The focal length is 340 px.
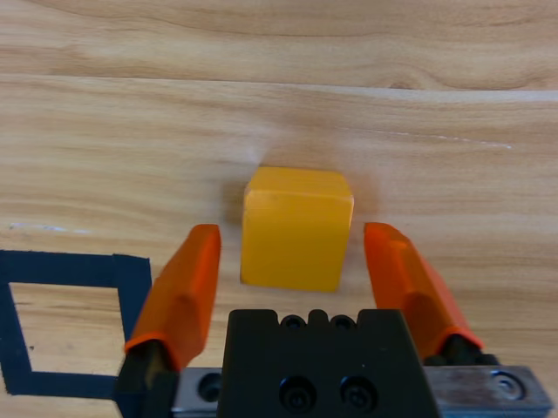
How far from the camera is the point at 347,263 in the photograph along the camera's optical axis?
0.17m

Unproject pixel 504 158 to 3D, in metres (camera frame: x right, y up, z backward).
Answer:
(0.100, 0.025, -0.149)

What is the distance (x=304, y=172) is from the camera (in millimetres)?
149

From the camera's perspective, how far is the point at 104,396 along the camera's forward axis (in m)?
0.21

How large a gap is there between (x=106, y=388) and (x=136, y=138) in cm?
15.9

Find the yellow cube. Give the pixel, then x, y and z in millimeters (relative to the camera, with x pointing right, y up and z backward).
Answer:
[296,226], at (6, -4, -118)

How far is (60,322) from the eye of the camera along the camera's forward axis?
195 mm

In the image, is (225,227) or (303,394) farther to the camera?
(225,227)

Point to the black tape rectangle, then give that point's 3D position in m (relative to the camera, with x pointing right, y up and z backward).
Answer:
[61, 322], at (-0.126, -0.061, -0.195)

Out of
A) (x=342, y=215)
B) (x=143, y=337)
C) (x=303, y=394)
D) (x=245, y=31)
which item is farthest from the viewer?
(x=245, y=31)

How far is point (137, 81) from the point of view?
0.15 meters

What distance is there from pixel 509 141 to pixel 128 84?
168 millimetres

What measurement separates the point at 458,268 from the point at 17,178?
22.3 cm

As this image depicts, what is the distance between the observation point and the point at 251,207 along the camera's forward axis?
0.384ft

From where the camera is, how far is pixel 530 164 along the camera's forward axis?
150 mm

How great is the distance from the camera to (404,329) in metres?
0.08

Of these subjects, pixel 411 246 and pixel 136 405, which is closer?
pixel 136 405

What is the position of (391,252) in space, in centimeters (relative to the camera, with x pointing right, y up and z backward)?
(4.1, -1.3, -12.3)

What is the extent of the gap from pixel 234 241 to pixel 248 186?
0.182ft
